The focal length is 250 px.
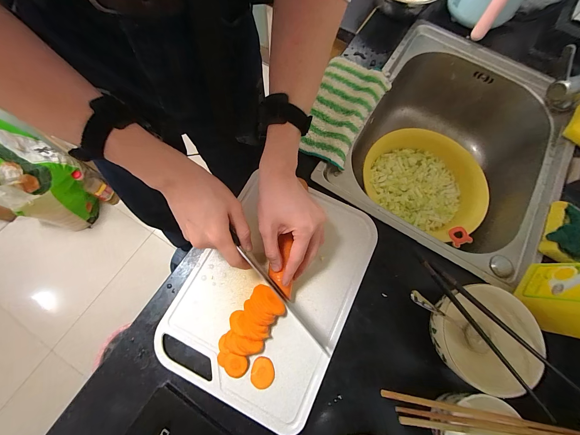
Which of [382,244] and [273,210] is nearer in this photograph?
[273,210]

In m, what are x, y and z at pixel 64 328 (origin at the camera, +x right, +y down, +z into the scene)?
(-0.984, 0.487, 1.094)

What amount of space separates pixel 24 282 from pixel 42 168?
0.678 metres

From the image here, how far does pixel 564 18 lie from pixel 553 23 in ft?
0.075

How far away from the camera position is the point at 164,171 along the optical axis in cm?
27.8

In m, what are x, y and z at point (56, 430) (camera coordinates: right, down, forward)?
(-0.300, 0.275, 0.322)

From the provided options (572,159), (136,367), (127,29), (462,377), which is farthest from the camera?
(572,159)

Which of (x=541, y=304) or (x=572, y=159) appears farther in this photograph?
(x=572, y=159)

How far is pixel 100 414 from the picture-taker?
0.328 m

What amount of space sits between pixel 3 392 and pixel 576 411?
168.1cm

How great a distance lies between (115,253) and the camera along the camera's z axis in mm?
1227

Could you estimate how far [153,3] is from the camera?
26.4 centimetres

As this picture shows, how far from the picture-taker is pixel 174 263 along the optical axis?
1.142m

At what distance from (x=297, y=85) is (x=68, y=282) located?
1.457 metres

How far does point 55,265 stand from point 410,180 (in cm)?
160.5

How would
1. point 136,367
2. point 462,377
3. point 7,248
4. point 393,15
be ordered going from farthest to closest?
point 7,248 > point 393,15 > point 136,367 > point 462,377

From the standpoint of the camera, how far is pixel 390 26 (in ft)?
1.997

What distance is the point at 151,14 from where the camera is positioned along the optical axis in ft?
0.898

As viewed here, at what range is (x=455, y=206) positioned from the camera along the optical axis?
59.3 centimetres

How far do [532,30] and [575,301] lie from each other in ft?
2.159

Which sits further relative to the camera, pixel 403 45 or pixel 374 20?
pixel 374 20

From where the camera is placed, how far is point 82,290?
1.171m

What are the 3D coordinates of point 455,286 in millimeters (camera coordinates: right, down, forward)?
(219, 91, 332)
